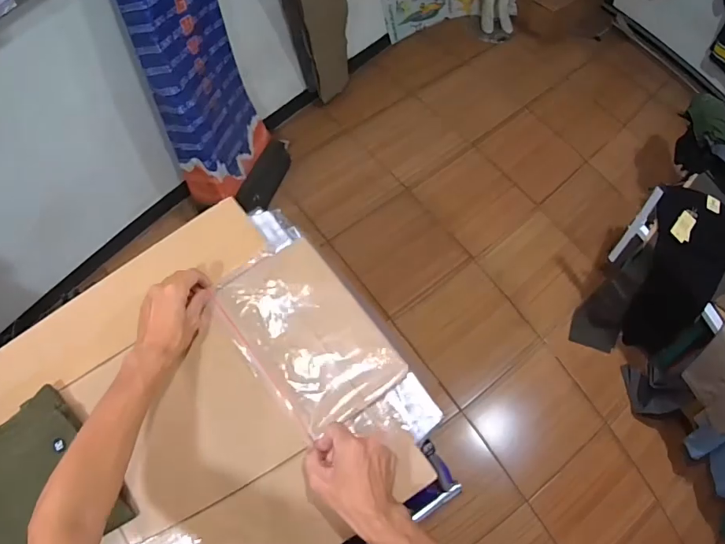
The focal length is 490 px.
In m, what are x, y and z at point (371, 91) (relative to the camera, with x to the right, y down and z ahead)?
(0.068, -0.793, 2.059)

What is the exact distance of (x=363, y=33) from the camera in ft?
6.802

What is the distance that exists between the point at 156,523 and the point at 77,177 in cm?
144.4

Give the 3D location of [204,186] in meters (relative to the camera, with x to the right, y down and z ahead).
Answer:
(-0.548, -0.303, 1.612)

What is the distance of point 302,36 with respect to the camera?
174.6cm

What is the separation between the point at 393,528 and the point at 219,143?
1429mm

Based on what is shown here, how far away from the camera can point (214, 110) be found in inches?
60.40

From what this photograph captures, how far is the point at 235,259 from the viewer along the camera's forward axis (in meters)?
0.674

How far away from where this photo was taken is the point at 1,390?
0.544 meters

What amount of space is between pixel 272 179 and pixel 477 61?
121.2 cm

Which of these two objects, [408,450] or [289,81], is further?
[289,81]

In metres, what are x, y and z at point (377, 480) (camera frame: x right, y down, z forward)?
(0.026, 0.222, 0.490)

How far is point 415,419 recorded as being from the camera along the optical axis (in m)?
0.595

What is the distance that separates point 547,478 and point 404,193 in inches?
46.15

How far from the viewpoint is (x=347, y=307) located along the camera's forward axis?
64.2 centimetres

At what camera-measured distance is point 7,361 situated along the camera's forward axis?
22.43 inches

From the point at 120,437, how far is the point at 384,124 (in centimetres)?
178.3

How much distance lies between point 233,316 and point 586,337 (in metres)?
1.404

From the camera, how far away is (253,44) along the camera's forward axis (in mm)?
1717
